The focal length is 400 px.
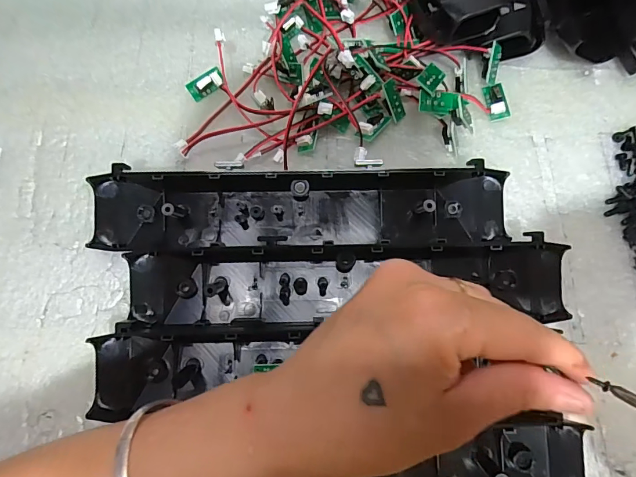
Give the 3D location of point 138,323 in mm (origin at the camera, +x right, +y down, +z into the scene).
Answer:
(-111, 53, 248)

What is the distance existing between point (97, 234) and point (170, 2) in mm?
208

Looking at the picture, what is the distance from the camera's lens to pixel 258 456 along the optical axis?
14.0 cm

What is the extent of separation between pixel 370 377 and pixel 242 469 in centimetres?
5.7

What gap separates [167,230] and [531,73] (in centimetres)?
30.0

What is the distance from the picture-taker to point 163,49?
0.319 metres

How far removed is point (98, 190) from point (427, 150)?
0.765 ft

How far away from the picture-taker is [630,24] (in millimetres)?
311

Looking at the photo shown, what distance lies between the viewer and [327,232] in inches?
10.75

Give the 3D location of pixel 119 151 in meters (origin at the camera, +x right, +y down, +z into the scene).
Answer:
(-0.145, -0.063, 0.292)

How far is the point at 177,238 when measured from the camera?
268mm

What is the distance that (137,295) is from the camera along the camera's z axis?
257 millimetres

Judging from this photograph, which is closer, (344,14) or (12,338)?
(12,338)

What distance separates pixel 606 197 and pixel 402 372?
24.6 cm

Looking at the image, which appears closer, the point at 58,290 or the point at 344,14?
the point at 58,290

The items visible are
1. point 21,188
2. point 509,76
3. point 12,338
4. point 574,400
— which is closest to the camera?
point 574,400

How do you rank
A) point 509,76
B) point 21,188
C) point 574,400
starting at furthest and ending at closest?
point 509,76, point 21,188, point 574,400

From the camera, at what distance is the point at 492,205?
27.5cm

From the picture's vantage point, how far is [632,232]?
27.4 cm

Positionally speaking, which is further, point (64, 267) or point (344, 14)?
point (344, 14)

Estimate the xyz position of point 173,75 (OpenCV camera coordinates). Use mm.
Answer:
(-113, -127, 312)

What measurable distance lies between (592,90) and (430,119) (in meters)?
0.128

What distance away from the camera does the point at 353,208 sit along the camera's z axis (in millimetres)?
280
